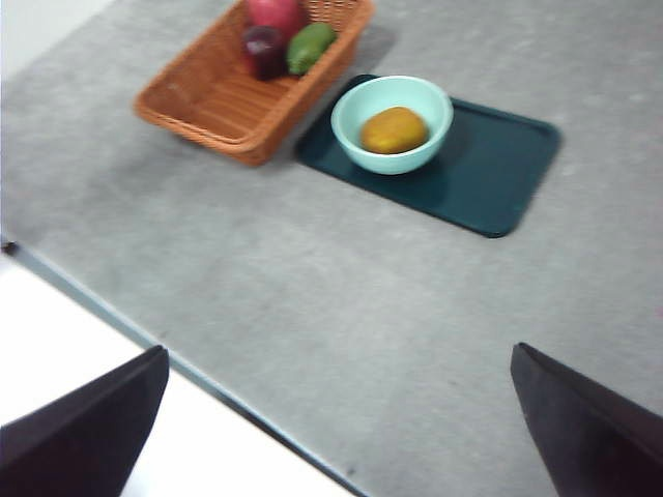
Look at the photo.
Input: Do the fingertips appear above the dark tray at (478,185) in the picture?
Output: no
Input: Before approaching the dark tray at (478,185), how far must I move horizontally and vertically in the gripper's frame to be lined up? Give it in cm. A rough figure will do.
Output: 15 right, then 5 down
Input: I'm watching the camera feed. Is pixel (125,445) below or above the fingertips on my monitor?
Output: below
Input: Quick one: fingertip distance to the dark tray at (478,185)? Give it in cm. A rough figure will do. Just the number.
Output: 41
